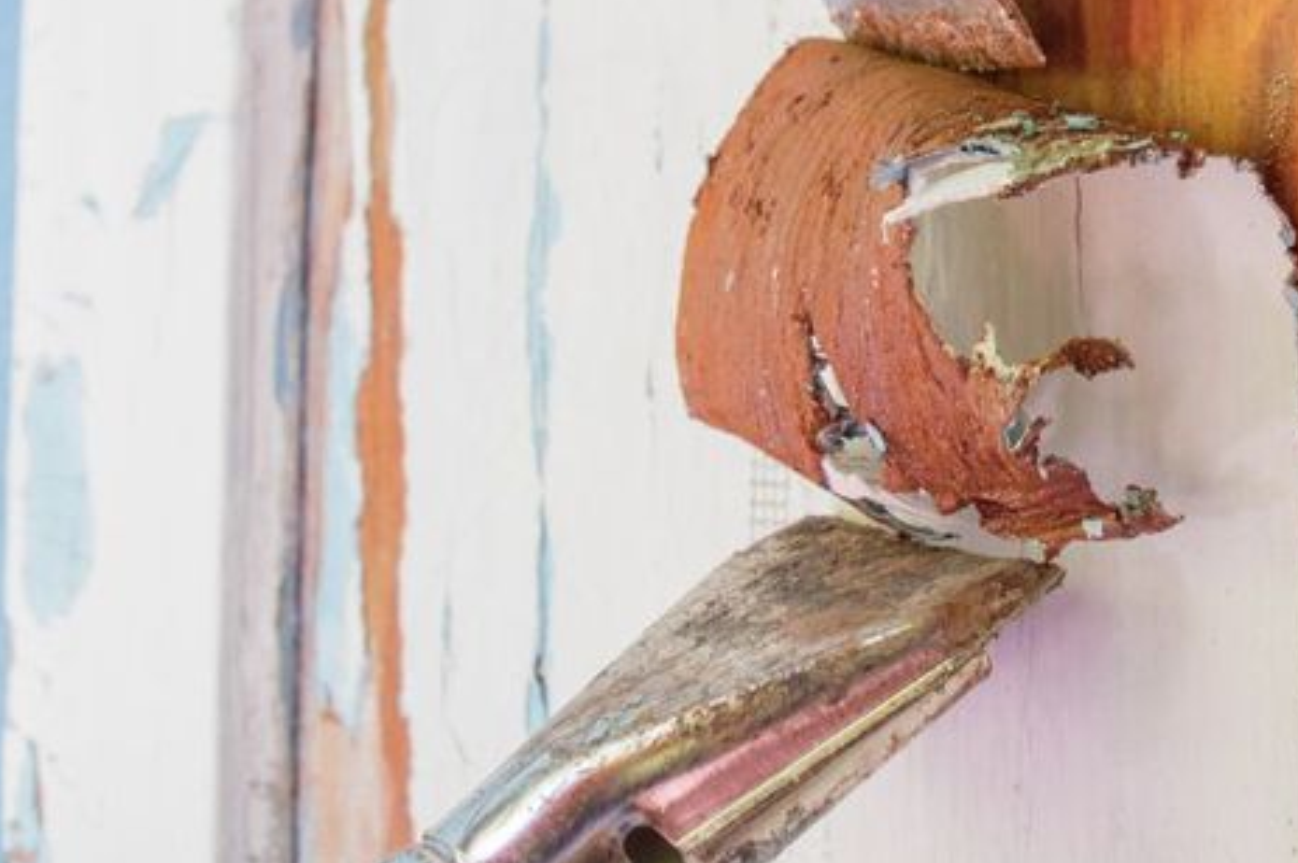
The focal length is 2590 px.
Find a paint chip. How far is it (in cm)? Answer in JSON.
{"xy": [859, 304], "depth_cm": 32.8}
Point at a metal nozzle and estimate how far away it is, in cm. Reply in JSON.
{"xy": [637, 822], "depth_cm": 31.4}
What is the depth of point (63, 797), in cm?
52.0
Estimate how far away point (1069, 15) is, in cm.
35.5
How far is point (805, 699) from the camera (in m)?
0.323
